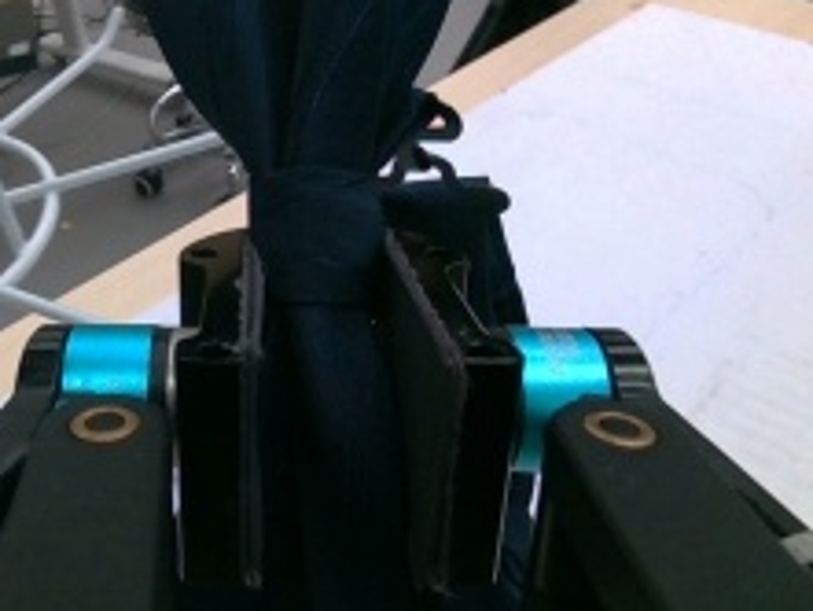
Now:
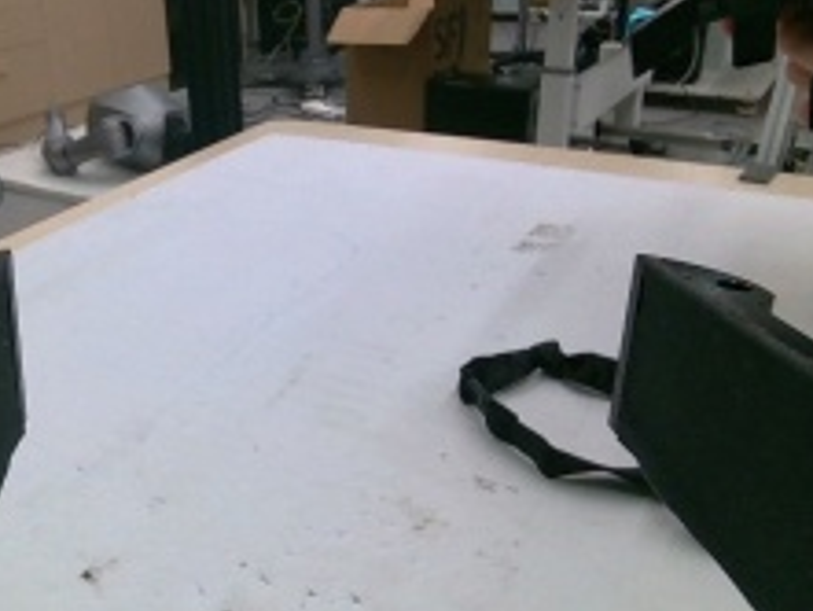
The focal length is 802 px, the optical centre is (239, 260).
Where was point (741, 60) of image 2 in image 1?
out of view
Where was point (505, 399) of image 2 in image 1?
out of view
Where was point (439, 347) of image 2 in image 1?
out of view
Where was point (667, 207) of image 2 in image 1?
out of view
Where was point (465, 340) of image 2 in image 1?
out of view
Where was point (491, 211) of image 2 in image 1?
out of view
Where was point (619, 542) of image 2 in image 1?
out of view
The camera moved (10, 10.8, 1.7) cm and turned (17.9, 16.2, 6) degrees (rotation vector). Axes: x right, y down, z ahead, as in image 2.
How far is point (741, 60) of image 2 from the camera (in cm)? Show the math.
Match in image 1: out of view, so can't triangulate
Depth by eye ≈ 37.7 cm
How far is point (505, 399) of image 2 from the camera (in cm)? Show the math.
Match in image 1: out of view, so can't triangulate
Depth by eye ≈ 34.3 cm
